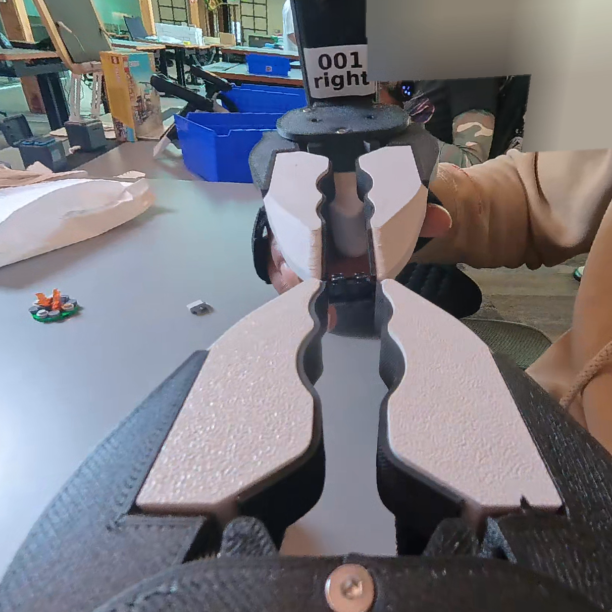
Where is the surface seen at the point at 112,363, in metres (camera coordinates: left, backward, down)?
(0.137, -0.314, 0.042)

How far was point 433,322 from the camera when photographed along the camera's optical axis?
10.2 cm

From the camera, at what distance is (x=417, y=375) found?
86 mm

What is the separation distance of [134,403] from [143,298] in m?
0.136

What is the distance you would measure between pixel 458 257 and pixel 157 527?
1.240 feet

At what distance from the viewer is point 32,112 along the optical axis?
4.888 m

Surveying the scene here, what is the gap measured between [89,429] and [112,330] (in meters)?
0.105

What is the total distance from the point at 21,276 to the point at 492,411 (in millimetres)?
458

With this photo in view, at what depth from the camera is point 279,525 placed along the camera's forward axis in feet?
0.240

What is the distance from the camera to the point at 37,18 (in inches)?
199.92

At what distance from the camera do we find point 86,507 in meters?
0.067

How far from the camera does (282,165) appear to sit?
198mm

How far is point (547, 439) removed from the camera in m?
0.069

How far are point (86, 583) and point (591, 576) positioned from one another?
0.068 m

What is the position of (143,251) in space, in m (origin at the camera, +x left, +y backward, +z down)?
(0.174, -0.475, -0.059)

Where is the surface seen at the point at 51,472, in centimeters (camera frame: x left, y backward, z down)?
(13.5, -23.8, 9.1)

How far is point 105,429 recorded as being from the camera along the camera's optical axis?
26.3cm
